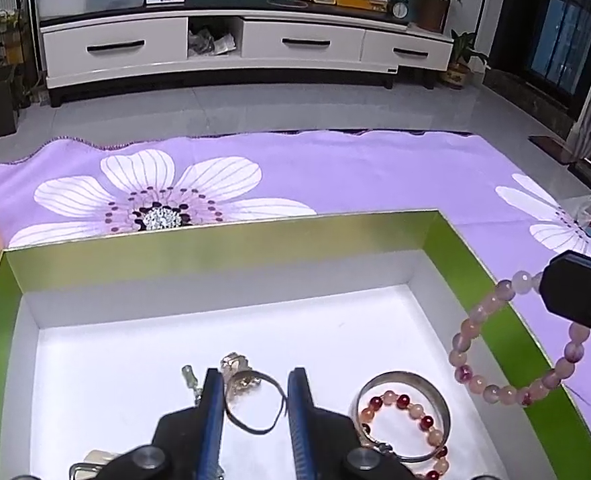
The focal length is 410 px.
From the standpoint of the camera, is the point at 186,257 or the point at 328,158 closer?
the point at 186,257

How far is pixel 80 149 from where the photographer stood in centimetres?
39.5

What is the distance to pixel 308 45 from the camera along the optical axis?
5.787 feet

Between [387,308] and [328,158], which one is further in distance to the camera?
[328,158]

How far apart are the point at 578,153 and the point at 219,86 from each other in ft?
6.468

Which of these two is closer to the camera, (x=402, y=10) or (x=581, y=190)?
(x=581, y=190)

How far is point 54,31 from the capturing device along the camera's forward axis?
126.8cm

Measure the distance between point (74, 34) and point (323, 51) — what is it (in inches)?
43.68

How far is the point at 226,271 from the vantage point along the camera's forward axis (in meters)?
0.246

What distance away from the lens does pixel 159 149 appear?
0.424 m

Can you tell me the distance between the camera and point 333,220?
0.245 m

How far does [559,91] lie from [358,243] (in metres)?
2.891

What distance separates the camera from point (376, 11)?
1957 mm

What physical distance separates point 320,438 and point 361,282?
21.1 cm

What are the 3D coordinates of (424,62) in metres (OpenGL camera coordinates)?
(0.723, 0.981, -2.054)

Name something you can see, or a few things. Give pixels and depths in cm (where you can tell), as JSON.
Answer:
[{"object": "silver bangle", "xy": [408, 385]}, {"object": "green box", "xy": [226, 245], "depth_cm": 23.2}, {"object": "charm", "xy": [254, 400], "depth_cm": 22.3}]

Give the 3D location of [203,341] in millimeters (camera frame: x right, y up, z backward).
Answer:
(-57, -63, -247)

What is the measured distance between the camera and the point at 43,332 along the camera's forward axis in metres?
0.227
